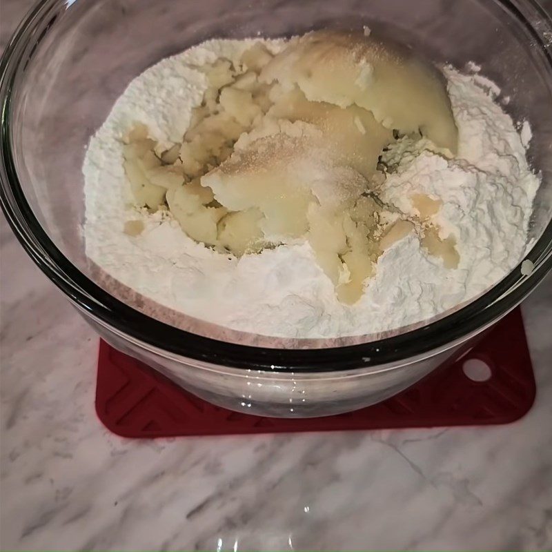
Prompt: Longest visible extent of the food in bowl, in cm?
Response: 18.1cm.

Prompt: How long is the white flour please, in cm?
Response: 17.5cm.

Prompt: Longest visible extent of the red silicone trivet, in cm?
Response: 18.9cm.

